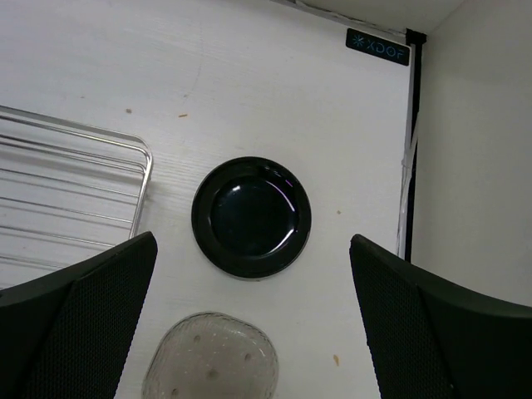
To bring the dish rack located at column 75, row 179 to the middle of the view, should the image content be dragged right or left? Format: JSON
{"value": "right"}
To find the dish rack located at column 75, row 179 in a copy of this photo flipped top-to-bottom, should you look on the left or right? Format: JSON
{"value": "left"}
